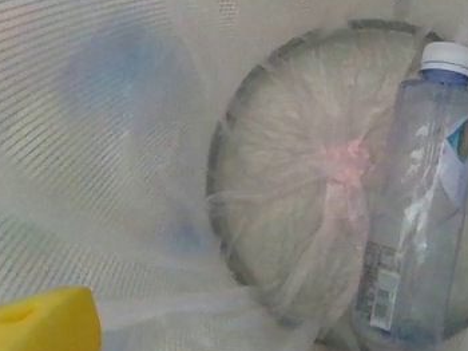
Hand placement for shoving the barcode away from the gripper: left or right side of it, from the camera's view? Left
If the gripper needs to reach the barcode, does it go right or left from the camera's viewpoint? Right
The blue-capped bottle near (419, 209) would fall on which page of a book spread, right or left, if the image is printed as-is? Right
